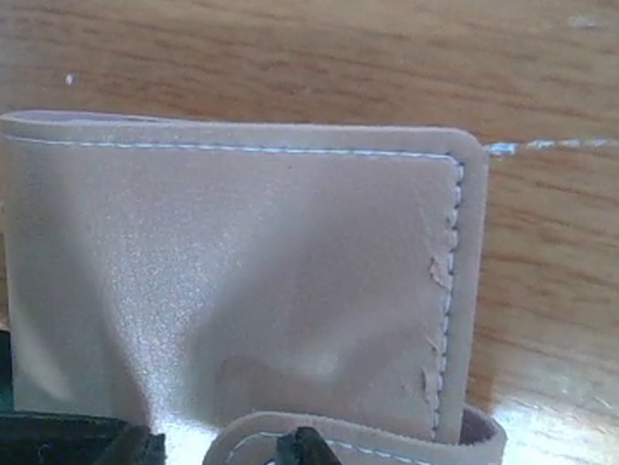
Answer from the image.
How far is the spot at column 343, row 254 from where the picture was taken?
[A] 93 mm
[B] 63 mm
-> [A]
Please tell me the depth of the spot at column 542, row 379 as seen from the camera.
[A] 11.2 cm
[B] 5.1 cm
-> [A]
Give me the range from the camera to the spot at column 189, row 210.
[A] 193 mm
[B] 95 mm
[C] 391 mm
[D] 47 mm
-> [B]
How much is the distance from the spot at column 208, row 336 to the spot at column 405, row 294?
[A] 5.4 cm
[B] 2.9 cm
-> [B]
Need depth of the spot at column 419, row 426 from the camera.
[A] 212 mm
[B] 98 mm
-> [B]
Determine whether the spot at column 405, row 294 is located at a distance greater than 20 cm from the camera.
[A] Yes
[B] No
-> [B]
